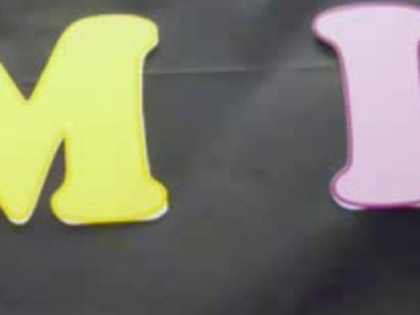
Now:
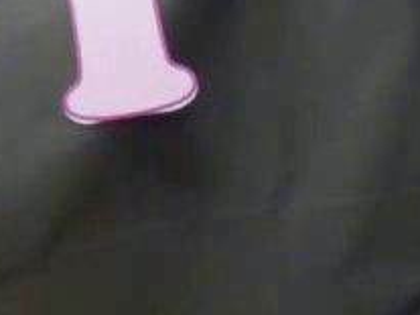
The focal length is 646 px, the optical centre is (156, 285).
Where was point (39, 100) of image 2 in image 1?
[306, 179]
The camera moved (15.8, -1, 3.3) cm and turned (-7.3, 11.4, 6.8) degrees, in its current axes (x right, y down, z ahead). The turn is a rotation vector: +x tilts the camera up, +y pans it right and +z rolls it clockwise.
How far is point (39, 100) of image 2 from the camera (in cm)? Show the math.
In image 1: (306, 179)
Lens distortion: too large to triangulate
Estimated depth ≈ 76.9 cm
